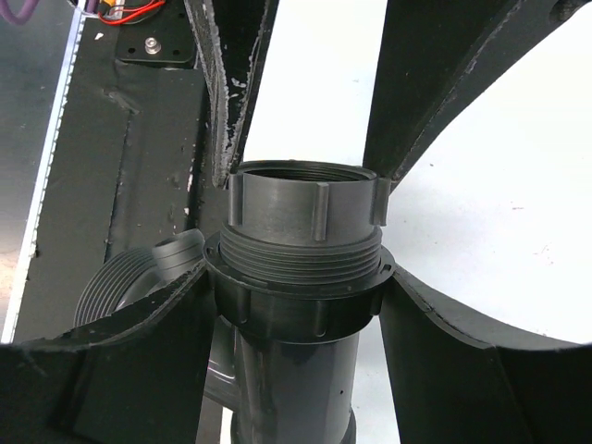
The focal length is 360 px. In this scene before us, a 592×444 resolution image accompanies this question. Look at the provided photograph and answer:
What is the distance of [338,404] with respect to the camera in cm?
13.6

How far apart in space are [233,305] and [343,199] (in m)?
0.049

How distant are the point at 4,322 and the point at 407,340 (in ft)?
0.999

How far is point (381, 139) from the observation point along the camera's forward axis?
120 millimetres

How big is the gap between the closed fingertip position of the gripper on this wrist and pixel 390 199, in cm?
18.0

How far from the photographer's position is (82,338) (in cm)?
7.0

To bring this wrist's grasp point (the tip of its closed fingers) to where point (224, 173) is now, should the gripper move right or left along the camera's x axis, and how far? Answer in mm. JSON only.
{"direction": "left", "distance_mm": 23}

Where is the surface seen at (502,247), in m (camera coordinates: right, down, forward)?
(0.169, 0.020, 0.300)

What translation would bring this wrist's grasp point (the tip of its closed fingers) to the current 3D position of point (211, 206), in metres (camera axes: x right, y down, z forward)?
(-0.075, -0.032, 0.160)

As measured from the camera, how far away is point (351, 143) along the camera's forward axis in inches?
12.48

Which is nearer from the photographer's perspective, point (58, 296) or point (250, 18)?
point (250, 18)

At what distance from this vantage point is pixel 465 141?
32.2 cm

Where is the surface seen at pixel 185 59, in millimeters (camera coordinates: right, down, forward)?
(-104, -149, 325)

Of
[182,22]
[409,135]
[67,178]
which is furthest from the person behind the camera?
[182,22]

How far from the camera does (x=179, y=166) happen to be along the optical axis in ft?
1.004

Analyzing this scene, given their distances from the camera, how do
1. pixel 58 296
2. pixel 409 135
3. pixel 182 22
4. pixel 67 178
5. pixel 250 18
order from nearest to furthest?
pixel 250 18 → pixel 409 135 → pixel 58 296 → pixel 67 178 → pixel 182 22

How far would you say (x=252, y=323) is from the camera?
117 millimetres

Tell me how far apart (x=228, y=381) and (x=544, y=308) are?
26.6cm

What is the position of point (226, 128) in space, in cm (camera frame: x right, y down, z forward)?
(-2.0, -2.6, 9.9)

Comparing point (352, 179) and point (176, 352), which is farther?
point (352, 179)

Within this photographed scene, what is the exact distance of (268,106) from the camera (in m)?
0.324

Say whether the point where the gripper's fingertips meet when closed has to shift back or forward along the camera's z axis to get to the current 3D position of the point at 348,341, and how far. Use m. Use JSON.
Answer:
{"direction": "back", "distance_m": 0.022}

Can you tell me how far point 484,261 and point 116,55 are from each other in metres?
0.369

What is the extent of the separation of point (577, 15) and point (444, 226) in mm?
268

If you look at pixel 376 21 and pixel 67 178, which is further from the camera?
pixel 376 21

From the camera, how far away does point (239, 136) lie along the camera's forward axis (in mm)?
102
